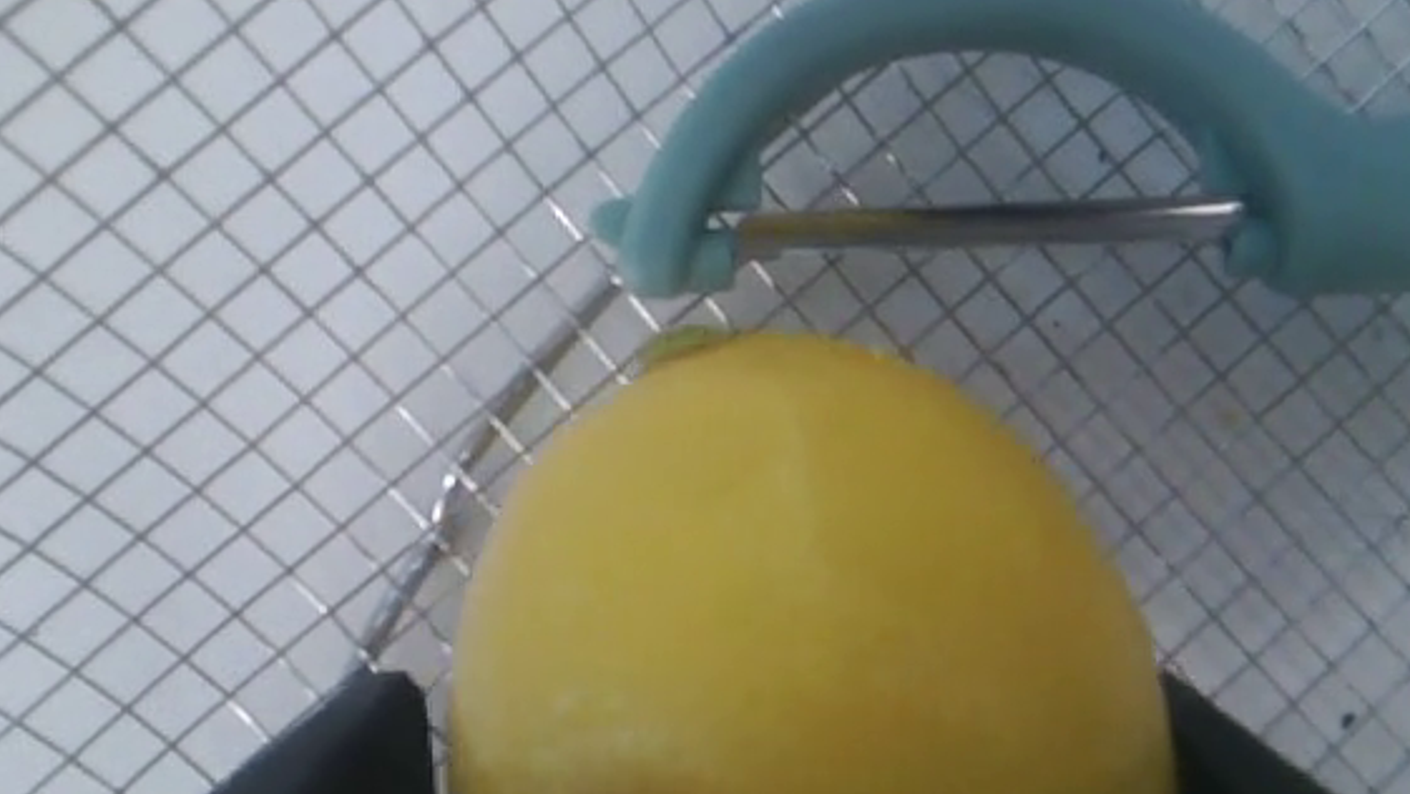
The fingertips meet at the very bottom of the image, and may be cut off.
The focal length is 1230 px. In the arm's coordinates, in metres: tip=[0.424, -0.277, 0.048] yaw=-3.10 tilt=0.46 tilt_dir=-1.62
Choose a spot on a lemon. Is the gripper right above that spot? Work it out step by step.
Lemon: pixel (805, 714)
Going straight down, the gripper lands at: (767, 759)
Offset right in the image ~ 0.001 m
Offset up in the image ~ 0.008 m
Image right, in the arm's axes = (cos(yaw), sin(yaw)) = (cos(-3.10), sin(-3.10)) = (-0.999, -0.042)
Image up, in the arm's axes = (-sin(yaw), cos(yaw)) = (0.042, -0.999)
Move = offset right * image right + offset up * image up = 0.001 * (-0.999, -0.042) + 0.008 * (0.042, -0.999) = (-0.001, -0.008) m
Target = tip + move = (0.424, -0.277) + (-0.001, -0.008) = (0.423, -0.285) m
Distance to move = sqrt((-0.001)**2 + (-0.008)**2) = 0.008 m
Lined up (within 0.02 m)? 0.008 < 0.02, so yes
